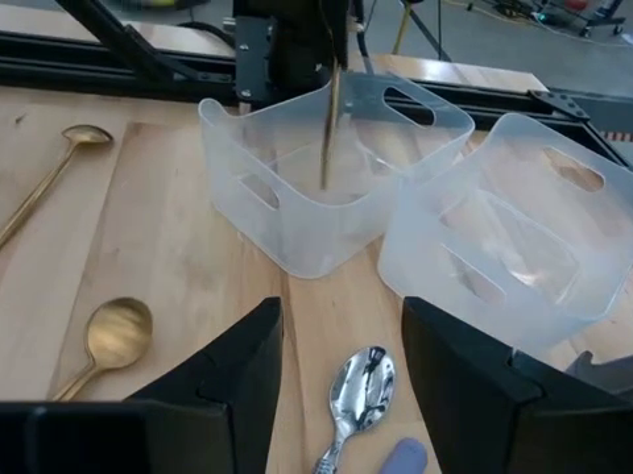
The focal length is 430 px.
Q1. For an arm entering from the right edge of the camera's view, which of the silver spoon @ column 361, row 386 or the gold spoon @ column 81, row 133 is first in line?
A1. The silver spoon

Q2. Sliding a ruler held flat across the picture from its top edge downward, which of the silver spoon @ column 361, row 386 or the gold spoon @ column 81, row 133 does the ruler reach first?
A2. The gold spoon

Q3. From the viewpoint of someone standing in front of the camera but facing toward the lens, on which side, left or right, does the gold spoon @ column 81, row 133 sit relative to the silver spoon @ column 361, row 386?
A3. Right

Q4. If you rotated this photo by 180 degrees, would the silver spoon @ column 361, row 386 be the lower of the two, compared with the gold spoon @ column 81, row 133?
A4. No

